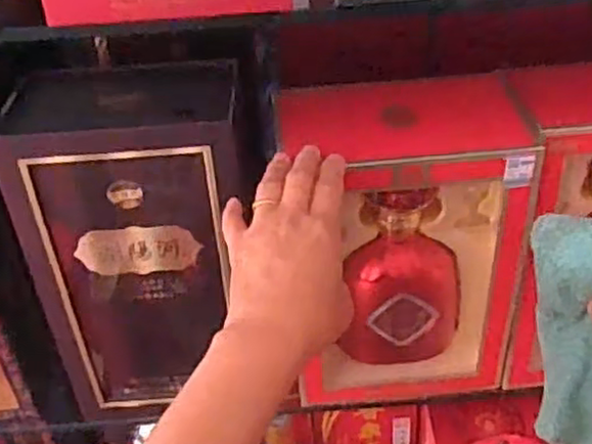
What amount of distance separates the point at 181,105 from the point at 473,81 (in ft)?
0.747

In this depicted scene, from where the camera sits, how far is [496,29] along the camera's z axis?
1.763 ft

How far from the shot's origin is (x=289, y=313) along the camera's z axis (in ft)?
1.252

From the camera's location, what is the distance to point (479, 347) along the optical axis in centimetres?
62.5

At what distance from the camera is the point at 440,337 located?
631mm

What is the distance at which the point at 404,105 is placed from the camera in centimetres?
53.6

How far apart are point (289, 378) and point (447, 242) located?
0.856ft

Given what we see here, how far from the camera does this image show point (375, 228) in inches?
22.78

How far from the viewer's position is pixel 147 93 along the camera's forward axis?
537 millimetres

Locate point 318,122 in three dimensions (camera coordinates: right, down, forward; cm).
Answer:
(1.7, -7.3, 52.2)

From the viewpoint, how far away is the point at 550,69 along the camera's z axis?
1.819 feet

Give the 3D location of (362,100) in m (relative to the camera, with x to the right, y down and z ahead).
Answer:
(0.050, -0.092, 0.537)

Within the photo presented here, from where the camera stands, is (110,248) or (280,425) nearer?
(110,248)

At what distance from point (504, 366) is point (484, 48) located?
0.941ft

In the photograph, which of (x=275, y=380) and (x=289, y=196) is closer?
(x=275, y=380)

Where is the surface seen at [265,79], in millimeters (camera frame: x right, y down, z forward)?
(-23, -108, 538)

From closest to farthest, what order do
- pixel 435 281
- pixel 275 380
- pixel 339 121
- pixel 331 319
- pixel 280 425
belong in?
1. pixel 275 380
2. pixel 331 319
3. pixel 339 121
4. pixel 435 281
5. pixel 280 425

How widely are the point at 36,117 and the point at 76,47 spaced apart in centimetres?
5.9

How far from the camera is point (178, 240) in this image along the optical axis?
546mm

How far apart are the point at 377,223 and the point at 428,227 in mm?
43

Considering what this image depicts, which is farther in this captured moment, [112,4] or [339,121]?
[339,121]

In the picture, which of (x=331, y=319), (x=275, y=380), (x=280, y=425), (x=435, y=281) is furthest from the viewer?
(x=280, y=425)
